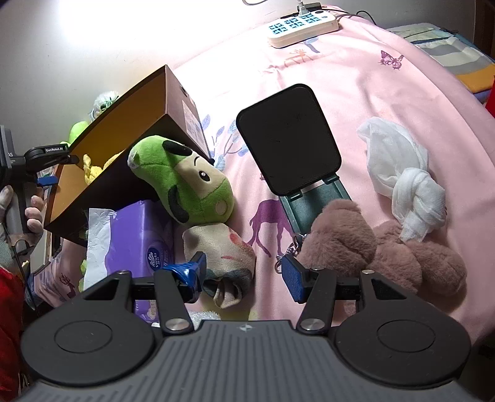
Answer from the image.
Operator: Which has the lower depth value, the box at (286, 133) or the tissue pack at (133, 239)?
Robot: The box
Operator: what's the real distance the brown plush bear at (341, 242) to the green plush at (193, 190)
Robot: Around 5.8 in
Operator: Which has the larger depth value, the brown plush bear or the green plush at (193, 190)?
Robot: The green plush
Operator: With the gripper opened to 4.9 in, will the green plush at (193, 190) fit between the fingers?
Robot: Yes
